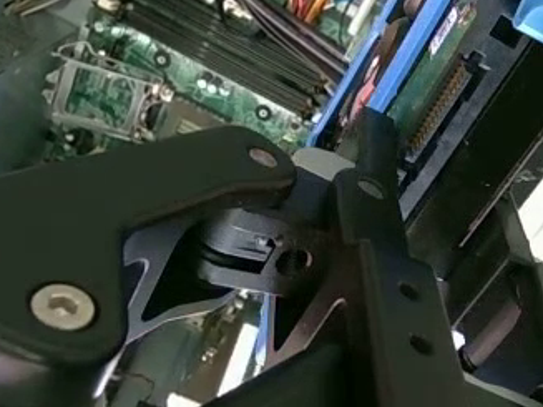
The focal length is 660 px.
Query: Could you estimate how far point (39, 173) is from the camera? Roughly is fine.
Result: Somewhere near 3 in.
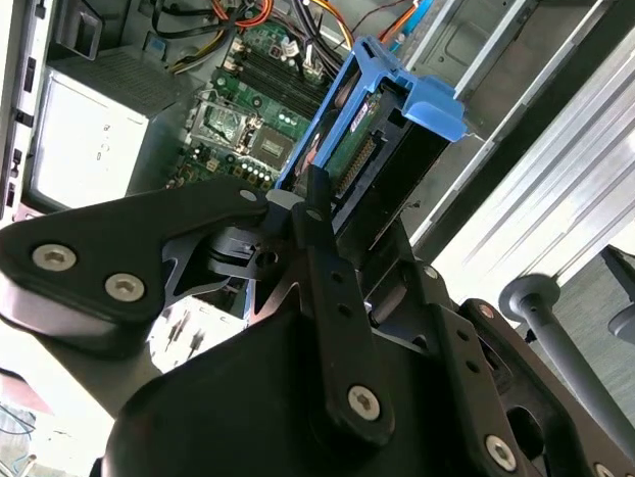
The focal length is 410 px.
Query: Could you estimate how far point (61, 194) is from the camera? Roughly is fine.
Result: Somewhere near 14 in.
